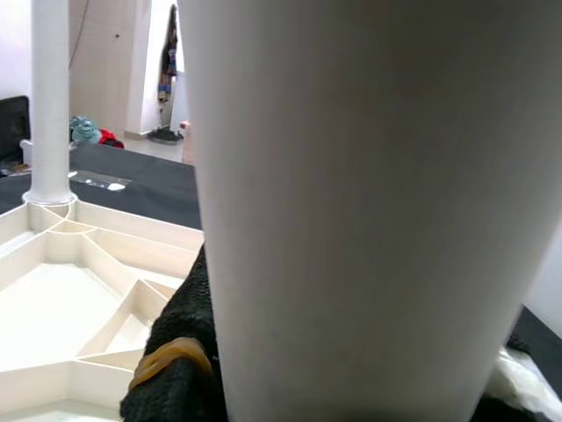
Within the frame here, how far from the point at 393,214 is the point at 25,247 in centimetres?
35.8

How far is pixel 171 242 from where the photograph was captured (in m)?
0.384

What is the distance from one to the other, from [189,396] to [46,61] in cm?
37.9

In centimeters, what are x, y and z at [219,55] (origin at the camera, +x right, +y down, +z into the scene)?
(-1.0, -2.5, 5.8)

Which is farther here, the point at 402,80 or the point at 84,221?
the point at 84,221

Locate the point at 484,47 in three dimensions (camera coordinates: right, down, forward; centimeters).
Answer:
(3.1, -2.5, 5.4)

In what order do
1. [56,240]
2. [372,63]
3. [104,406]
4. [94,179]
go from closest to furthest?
[372,63], [104,406], [56,240], [94,179]

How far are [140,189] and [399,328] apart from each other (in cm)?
59.6

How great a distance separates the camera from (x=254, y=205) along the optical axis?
0.199 feet

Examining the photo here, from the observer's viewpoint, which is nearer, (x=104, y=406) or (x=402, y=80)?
(x=402, y=80)

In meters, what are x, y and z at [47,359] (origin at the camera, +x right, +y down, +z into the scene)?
(-0.161, 0.105, 0.245)

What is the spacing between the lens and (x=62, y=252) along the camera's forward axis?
339 mm

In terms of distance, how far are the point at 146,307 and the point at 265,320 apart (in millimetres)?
259

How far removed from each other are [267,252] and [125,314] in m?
0.261

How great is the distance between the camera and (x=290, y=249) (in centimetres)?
6.0

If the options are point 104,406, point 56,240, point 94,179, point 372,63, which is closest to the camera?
point 372,63

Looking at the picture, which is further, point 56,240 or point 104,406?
point 56,240

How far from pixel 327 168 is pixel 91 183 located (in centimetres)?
60.3

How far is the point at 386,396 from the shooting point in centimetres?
6.8

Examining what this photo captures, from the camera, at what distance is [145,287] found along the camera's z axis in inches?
11.67

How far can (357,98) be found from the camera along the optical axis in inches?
2.18

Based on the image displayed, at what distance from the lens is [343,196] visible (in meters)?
0.057

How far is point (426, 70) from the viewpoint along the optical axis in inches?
2.14
